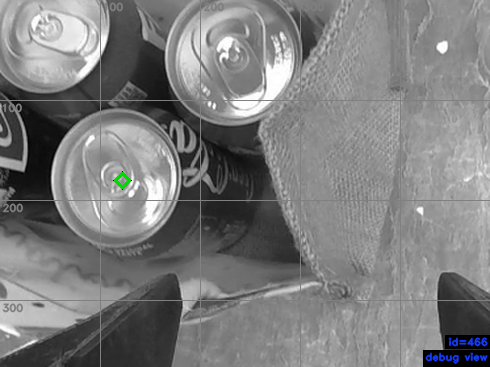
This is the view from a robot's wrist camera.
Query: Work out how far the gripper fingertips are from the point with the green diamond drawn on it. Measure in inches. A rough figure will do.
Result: Distance is 4 inches.
